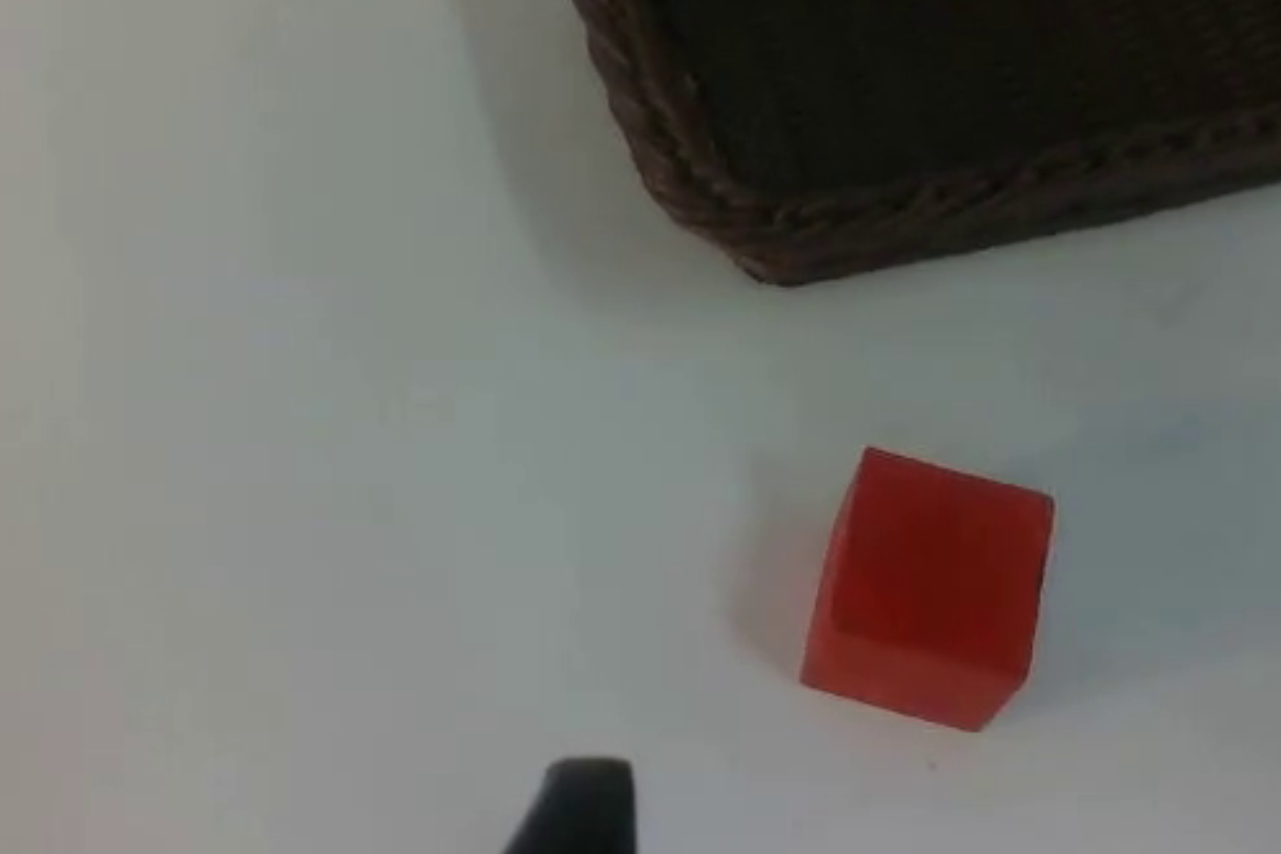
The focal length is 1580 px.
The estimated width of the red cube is 5.2 centimeters.
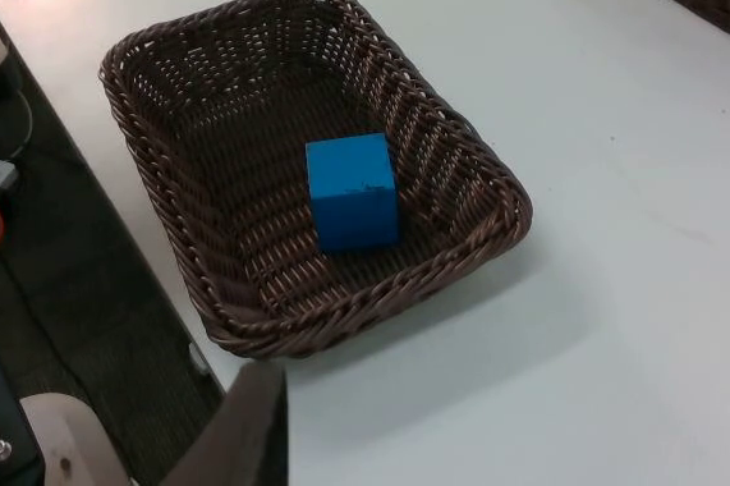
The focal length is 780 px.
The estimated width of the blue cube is 4.9 centimeters.
